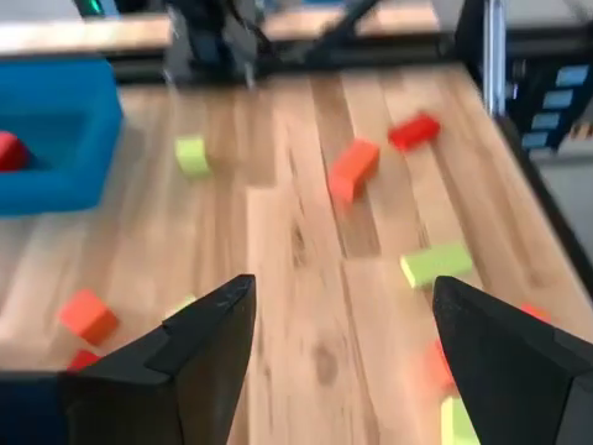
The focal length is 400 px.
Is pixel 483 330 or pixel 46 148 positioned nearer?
pixel 483 330

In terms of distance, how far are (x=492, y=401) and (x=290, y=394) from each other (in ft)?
0.869

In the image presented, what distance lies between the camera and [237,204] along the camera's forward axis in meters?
0.435

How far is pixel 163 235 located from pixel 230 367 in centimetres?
35.2

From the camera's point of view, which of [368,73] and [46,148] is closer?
[46,148]

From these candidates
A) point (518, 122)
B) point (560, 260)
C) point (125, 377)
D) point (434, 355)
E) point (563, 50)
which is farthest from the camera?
point (518, 122)

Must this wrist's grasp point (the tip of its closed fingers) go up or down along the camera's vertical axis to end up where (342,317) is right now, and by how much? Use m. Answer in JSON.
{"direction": "down", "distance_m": 0.064}

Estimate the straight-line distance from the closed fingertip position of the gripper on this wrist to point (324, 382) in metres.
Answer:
0.240

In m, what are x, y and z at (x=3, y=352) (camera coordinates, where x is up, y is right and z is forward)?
(-0.111, -0.249, 0.349)

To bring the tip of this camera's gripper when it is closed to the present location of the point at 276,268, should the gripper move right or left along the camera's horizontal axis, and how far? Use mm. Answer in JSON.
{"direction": "left", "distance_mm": 35}

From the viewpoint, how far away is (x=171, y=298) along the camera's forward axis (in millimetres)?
372

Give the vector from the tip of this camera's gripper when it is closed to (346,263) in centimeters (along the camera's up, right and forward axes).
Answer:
(-2.0, 3.3, 27.6)

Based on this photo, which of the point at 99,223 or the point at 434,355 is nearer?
the point at 434,355

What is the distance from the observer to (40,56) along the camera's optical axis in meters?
0.612

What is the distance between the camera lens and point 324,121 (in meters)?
0.507

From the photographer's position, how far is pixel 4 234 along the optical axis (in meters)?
0.423

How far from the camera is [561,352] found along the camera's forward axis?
6.3 centimetres

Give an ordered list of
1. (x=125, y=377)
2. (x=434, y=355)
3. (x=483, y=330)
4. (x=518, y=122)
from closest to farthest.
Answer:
(x=125, y=377) → (x=483, y=330) → (x=434, y=355) → (x=518, y=122)

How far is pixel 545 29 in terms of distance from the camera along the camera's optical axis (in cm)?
58.0

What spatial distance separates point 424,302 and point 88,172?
35.6cm

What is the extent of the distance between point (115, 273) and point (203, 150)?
15.6 centimetres

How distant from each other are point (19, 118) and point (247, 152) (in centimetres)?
30.8

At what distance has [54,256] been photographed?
15.91 inches

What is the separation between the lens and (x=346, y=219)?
1.366 feet

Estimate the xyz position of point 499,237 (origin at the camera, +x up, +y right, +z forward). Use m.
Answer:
(-0.016, 0.206, 0.394)

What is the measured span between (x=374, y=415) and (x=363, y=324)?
75mm

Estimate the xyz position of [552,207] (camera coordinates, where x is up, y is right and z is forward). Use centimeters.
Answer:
(1.7, 27.5, 41.4)
